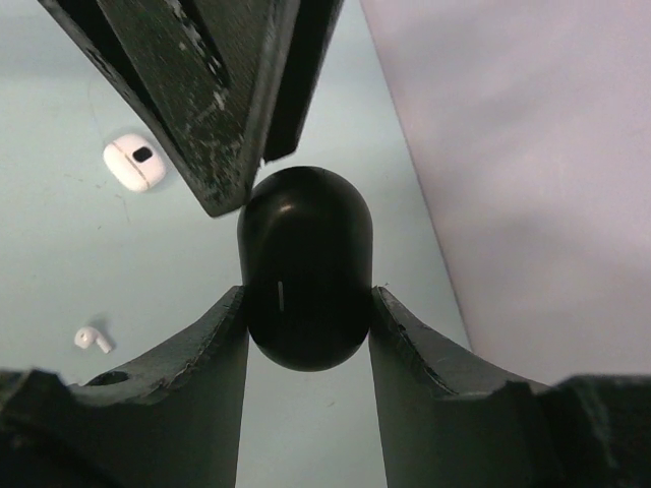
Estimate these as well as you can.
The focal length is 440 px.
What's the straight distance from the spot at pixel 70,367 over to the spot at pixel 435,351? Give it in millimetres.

361

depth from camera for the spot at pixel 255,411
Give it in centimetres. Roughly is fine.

43

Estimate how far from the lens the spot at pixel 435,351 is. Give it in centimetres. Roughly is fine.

9

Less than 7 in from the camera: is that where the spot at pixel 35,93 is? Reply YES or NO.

NO

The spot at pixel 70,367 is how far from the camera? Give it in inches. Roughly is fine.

14

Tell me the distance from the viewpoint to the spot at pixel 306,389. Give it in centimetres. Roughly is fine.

46

